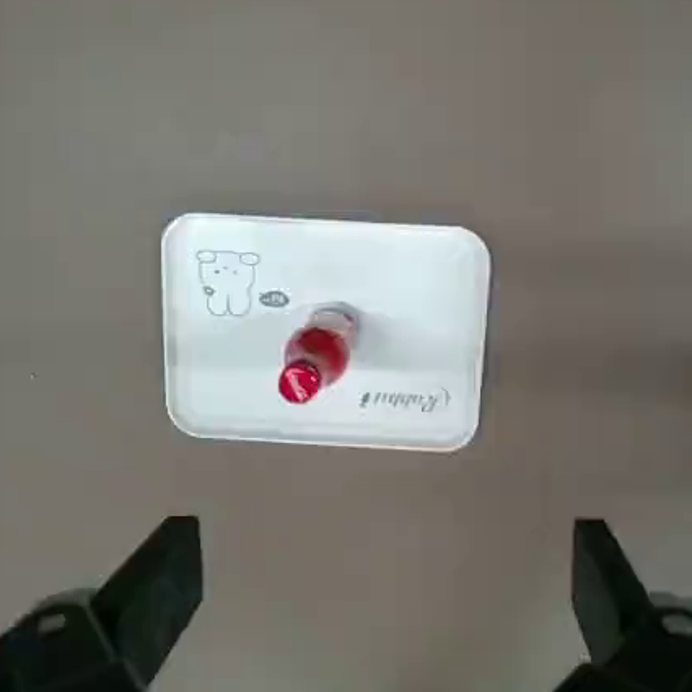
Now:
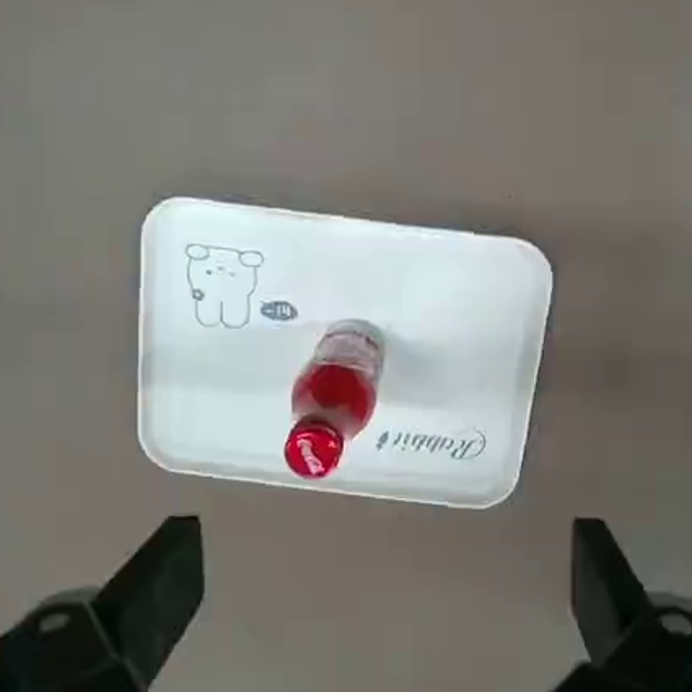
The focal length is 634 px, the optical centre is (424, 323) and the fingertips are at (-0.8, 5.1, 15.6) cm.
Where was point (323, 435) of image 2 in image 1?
[306, 371]
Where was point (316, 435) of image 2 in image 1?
[301, 371]
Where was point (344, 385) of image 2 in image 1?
[323, 340]
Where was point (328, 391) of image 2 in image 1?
[309, 342]
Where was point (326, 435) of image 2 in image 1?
[308, 371]
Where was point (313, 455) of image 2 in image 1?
[299, 385]
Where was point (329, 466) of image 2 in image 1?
[312, 393]
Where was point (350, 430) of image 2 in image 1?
[329, 374]
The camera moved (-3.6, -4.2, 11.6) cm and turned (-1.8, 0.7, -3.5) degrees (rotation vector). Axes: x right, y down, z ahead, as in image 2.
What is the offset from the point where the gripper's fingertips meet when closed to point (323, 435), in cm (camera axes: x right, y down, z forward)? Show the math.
In image 1: (306, 371)
Lens distortion: small
Corrected for the turn = (306, 371) rotated by (1.8, -0.7, 3.5) degrees = (296, 344)
Shift in y = 344 - 435 = -91 px
Pixels from centre = 344 - 323 = 21 px
Depth = (focal length × move down - pixels from centre × move ahead) / shift = (634 × (-4.2) - 21 × 11.6) / (-91) = (-2662.8 - 243.6) / (-91) = -2906.4 / (-91) = 31.9 cm
Right of the camera = (x - centre x) × depth / focal length = (323 - 424) × 31.9 / 634 = -5.1 cm
Down from the camera = (y - centre y) × depth / focal length = (435 - 323) × 31.9 / 634 = 5.6 cm
Offset = (right, down, depth) - fingertips = (-5.1, 5.6, 31.9) - (-0.8, 5.1, 15.6) = (-4.3, 0.5, 16.3) cm
Would closing now pinch that exact spot? no
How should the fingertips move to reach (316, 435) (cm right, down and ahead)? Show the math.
In image 1: (301, 371)
Lens distortion: small
Corrected for the turn = (301, 371) rotated by (1.8, -0.7, 3.5) degrees = (291, 343)
Shift in y = 343 - 435 = -92 px
Pixels from centre = 343 - 323 = 20 px
Depth = (focal length × move down - pixels from centre × move ahead) / shift = (634 × (-4.2) - 20 × 11.6) / (-92) = (-2662.8 - 232) / (-92) = -2894.8 / (-92) = 31.5 cm
Right of the camera = (x - centre x) × depth / focal length = (316 - 424) × 31.5 / 634 = -5.4 cm
Down from the camera = (y - centre y) × depth / focal length = (435 - 323) × 31.5 / 634 = 5.6 cm
Offset = (right, down, depth) - fingertips = (-5.4, 5.6, 31.5) - (-0.8, 5.1, 15.6) = (-4.6, 0.5, 15.9) cm
Would closing now pinch that exact spot? no
